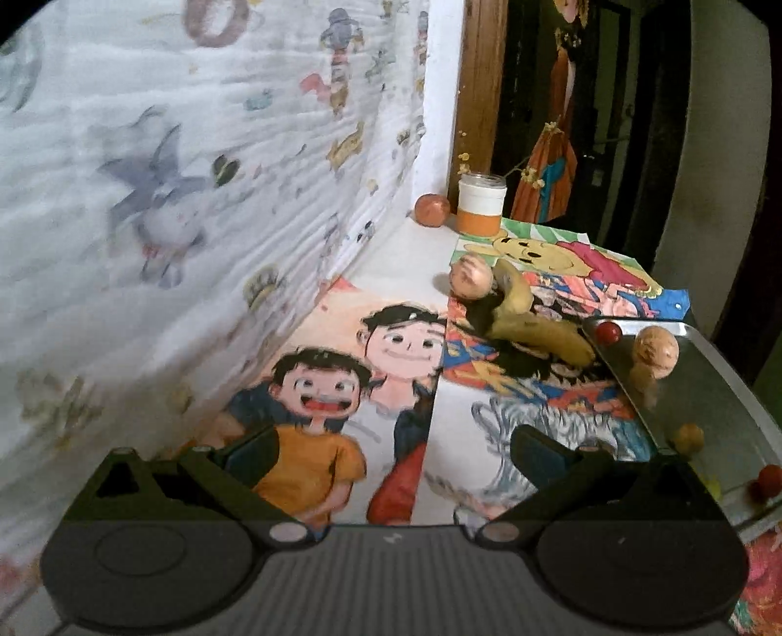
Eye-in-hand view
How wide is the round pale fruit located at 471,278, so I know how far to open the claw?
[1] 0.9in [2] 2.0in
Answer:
[2] 2.0in
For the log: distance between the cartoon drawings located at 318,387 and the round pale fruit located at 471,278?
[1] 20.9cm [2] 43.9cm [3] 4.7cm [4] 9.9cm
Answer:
[1] 20.9cm
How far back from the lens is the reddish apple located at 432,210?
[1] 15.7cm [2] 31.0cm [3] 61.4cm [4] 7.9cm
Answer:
[3] 61.4cm
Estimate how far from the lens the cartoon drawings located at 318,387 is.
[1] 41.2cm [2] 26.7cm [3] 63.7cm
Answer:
[2] 26.7cm
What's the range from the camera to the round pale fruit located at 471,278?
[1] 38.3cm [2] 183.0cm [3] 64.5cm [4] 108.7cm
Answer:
[1] 38.3cm
